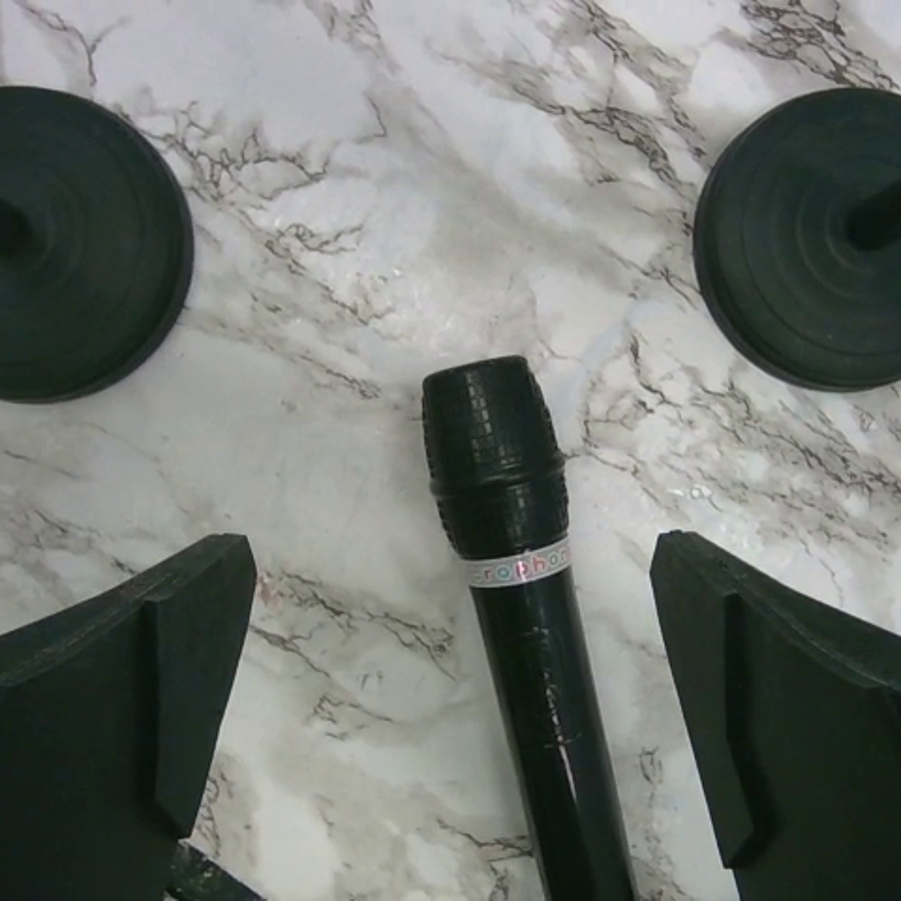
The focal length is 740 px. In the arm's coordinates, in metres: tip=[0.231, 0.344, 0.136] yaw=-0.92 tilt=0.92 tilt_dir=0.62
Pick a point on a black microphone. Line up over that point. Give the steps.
Black microphone: at (496, 460)
Where the gripper would land: (454, 529)
Error right in the picture ≈ 0.014 m
Error up in the picture ≈ 0.022 m
Picture right, in the arm's axes = (cos(yaw), sin(yaw)) = (cos(-0.92), sin(-0.92)) = (0.606, -0.796)
Picture up, in the arm's axes = (-sin(yaw), cos(yaw)) = (0.796, 0.606)
Move = error right × picture right + error up × picture up = 0.014 × (0.606, -0.796) + 0.022 × (0.796, 0.606) = (0.026, 0.002) m
Target = tip + move = (0.231, 0.344) + (0.026, 0.002) = (0.257, 0.346) m
Length of the move = √(0.026² + 0.002²) = 0.026 m
Lined up to begin with (within 0.02 m)? 0.026 ≥ 0.02, so no
